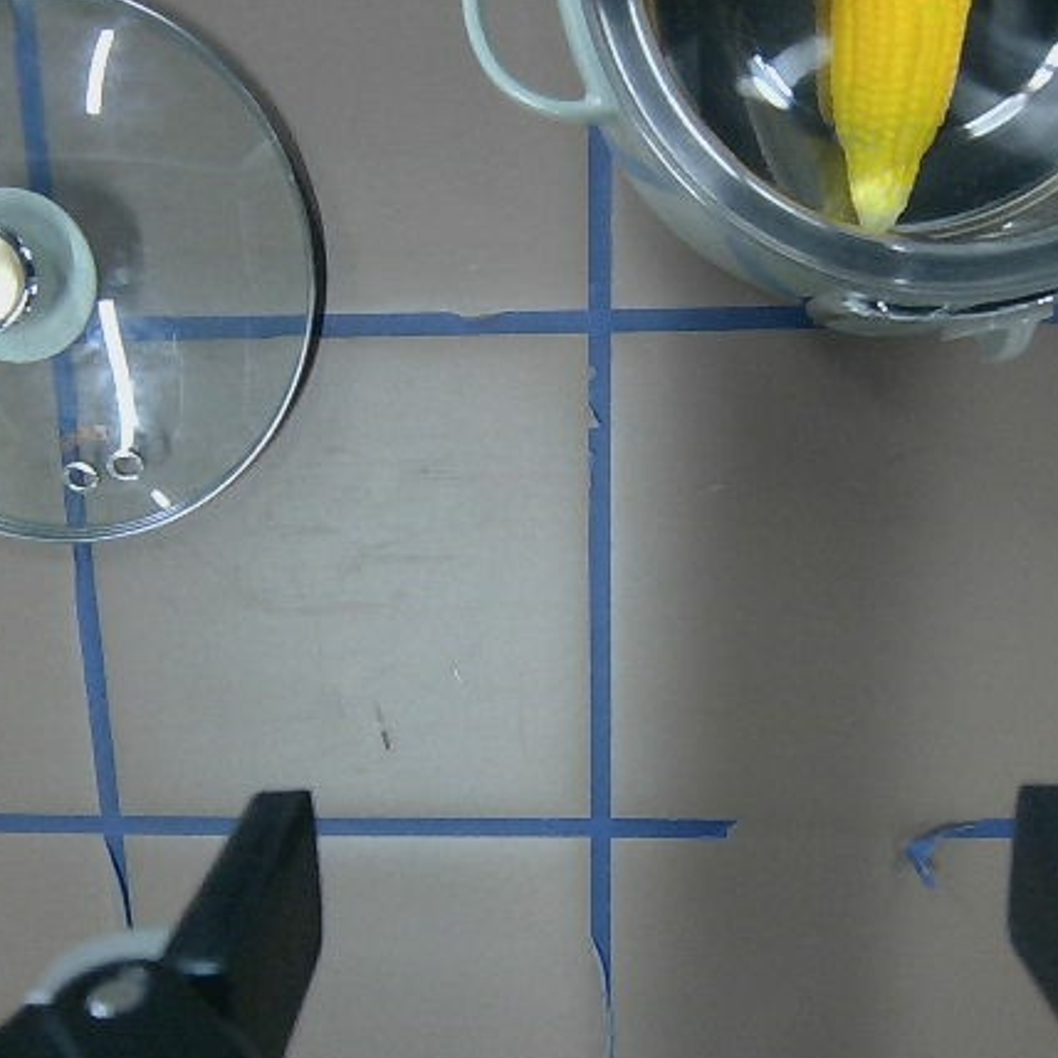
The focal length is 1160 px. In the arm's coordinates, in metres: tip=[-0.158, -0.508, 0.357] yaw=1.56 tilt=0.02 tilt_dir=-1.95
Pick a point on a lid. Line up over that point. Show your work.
Lid: pixel (189, 221)
Spot straight below the gripper: (641, 465)
Offset right in the picture ~ -0.194 m
Offset up in the picture ~ 0.108 m
Picture right, in the arm's axes = (cos(yaw), sin(yaw)) = (cos(1.56), sin(1.56)) = (0.011, 1.000)
Picture up, in the arm's axes = (-sin(yaw), cos(yaw)) = (-1.000, 0.011)
Move = offset right * picture right + offset up * picture up = -0.194 * (0.011, 1.000) + 0.108 * (-1.000, 0.011) = (-0.110, -0.193) m
Goal = tip + move = (-0.158, -0.508) + (-0.110, -0.193) = (-0.268, -0.701) m
Length of the move = sqrt((-0.110)**2 + (-0.193)**2) = 0.222 m
Lined up before moving (within 0.02 m)? 0.222 >= 0.02, so no
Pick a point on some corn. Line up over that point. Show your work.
Corn: pixel (893, 60)
Spot straight below the gripper: (641, 465)
Offset right in the picture ~ 0.083 m
Offset up in the picture ~ 0.149 m
Picture right, in the arm's axes = (cos(yaw), sin(yaw)) = (cos(1.56), sin(1.56)) = (0.011, 1.000)
Picture up, in the arm's axes = (-sin(yaw), cos(yaw)) = (-1.000, 0.011)
Move = offset right * picture right + offset up * picture up = 0.083 * (0.011, 1.000) + 0.149 * (-1.000, 0.011) = (-0.148, 0.085) m
Goal = tip + move = (-0.158, -0.508) + (-0.148, 0.085) = (-0.306, -0.423) m
Length of the move = sqrt((-0.148)**2 + 0.085**2) = 0.171 m
Lined up before moving (within 0.02 m)? 0.171 >= 0.02, so no
